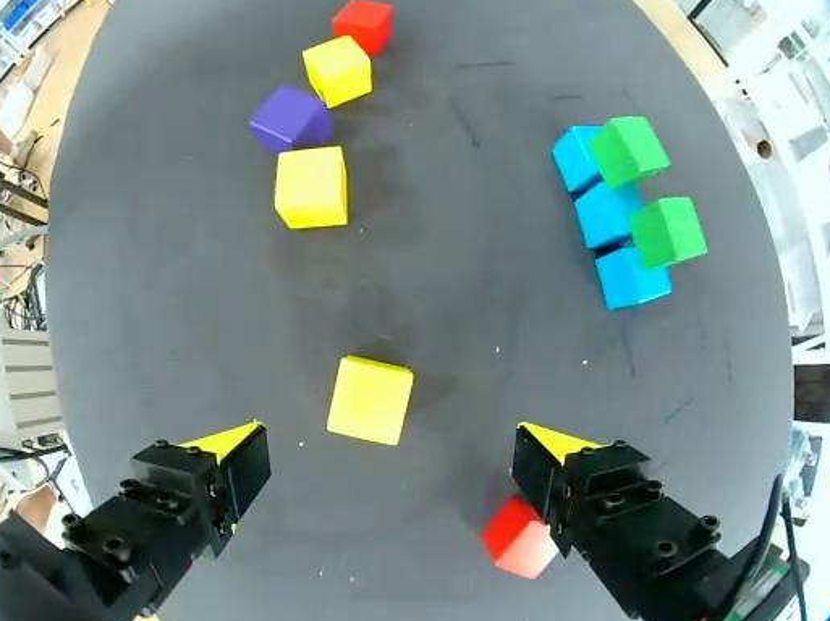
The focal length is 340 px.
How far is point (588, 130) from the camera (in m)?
0.15
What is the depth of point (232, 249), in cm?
16.4
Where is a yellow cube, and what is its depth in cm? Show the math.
Position in the image: (369, 398)
Edges: (333, 392), (406, 409)
Span in pixels = √((406 - 333)² + (409 - 392)²) = 75 px
Physical span ≈ 2.9 cm
Distance from the camera = focal length × physical span / span in pixels = 340 × 2.9 / 75 = 13.1 cm
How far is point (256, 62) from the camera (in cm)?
17.8
